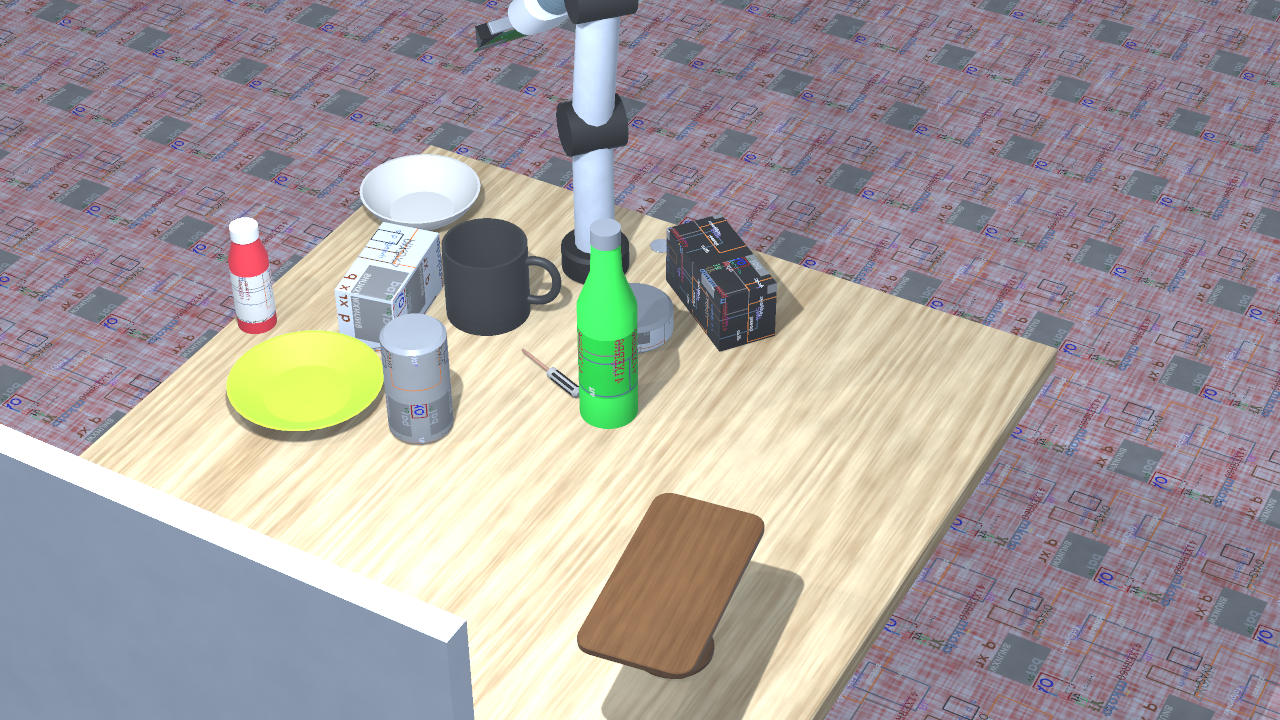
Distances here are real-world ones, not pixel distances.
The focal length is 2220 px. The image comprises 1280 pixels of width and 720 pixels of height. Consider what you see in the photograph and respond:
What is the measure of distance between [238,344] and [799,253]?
1.400 meters

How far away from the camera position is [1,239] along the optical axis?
3.622m

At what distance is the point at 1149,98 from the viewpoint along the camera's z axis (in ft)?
12.880

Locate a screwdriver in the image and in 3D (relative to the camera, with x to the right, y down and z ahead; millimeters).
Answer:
(557, 377), at (-85, 18, 2304)

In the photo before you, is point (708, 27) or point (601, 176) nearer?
point (601, 176)

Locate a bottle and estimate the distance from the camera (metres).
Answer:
(607, 334), 2.180 metres

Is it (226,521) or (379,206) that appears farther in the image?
(379,206)

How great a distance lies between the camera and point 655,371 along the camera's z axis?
2.329 m

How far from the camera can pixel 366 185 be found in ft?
8.333

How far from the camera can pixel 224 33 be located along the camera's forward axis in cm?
411.5

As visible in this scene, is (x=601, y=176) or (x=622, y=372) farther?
(x=601, y=176)

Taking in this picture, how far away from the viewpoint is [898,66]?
4.012 metres

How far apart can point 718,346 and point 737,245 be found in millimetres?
113

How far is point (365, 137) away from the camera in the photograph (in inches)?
151.41

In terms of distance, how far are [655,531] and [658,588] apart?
7.2 centimetres

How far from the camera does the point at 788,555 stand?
2116 millimetres

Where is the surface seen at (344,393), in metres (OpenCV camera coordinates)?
(-0.305, 0.035, 2.298)

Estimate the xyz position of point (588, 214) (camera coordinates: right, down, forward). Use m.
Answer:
(-0.056, -0.157, 2.398)

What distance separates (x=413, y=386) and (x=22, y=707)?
731 millimetres
